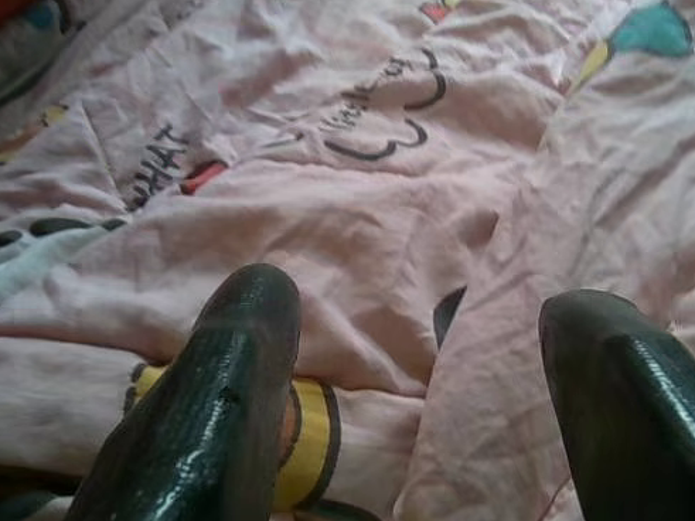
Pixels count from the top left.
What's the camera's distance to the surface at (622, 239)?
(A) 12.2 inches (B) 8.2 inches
B
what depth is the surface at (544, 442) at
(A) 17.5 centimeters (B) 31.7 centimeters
A
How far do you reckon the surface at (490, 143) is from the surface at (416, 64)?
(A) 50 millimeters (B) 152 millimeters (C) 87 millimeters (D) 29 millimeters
C
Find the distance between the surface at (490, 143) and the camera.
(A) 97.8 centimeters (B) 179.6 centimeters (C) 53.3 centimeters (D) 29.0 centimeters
D
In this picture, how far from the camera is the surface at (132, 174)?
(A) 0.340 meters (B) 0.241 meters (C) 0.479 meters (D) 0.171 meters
A
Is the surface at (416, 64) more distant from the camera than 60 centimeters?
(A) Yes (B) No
B
